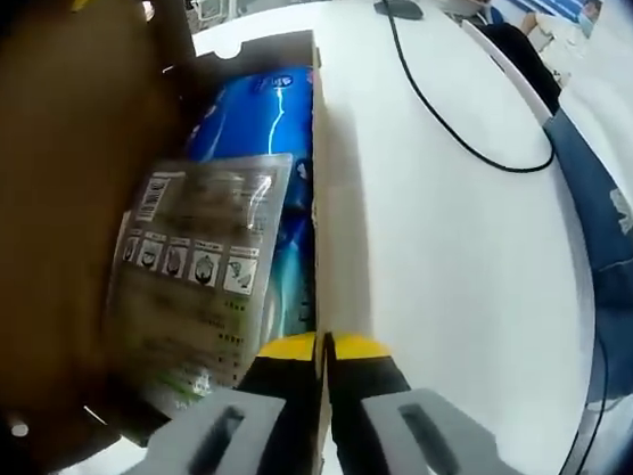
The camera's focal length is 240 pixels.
Give me the depth of point column 215, row 263. Give it in meters. Reply in plain English.
The estimated depth of point column 215, row 263 from the camera is 0.112 m.
Give me the depth of the white table near column 463, row 283. Give it in meters. Reply in plain English.
The estimated depth of the white table near column 463, row 283 from the camera is 0.153 m.
Give me the depth of point column 486, row 63. Give it in meters. Reply in plain English.
The estimated depth of point column 486, row 63 from the camera is 0.232 m.
Give me the depth of point column 486, row 91. Give it in meters. Reply in plain English.
The estimated depth of point column 486, row 91 from the camera is 0.210 m.
